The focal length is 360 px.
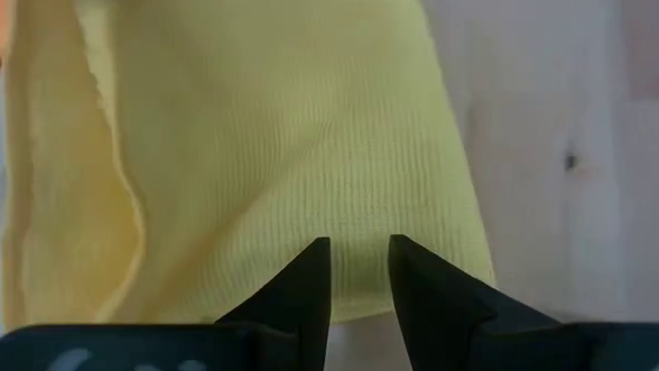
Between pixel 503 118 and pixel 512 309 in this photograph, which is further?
pixel 503 118

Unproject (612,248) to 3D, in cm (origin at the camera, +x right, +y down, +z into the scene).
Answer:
(8.2, 1.8, 10.5)

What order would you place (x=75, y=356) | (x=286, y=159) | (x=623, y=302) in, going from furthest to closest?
(x=286, y=159) → (x=623, y=302) → (x=75, y=356)

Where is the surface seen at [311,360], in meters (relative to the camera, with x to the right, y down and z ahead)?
(-0.003, 0.032, 0.066)

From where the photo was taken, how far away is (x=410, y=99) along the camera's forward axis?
0.431ft

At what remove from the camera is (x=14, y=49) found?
0.194 meters

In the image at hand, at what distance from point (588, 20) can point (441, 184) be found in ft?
0.277

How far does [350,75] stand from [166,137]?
8.2 centimetres

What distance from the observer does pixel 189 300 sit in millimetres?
125

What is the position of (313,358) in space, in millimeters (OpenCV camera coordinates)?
(-3, 32, 68)

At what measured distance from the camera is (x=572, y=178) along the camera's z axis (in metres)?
0.114

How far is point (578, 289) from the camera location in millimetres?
103

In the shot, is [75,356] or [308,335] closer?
[75,356]

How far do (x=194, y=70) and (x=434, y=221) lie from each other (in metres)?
0.124

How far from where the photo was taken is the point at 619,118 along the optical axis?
117 mm

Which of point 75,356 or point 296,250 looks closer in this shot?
point 75,356

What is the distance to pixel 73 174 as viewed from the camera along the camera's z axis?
163 millimetres

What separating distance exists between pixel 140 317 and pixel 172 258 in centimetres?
2.3

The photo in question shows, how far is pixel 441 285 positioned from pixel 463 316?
1.1 cm

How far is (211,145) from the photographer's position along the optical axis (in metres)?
0.147

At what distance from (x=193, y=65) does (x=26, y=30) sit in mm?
117

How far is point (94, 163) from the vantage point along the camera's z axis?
0.162 metres

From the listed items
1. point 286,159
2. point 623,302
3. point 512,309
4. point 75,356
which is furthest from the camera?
point 286,159
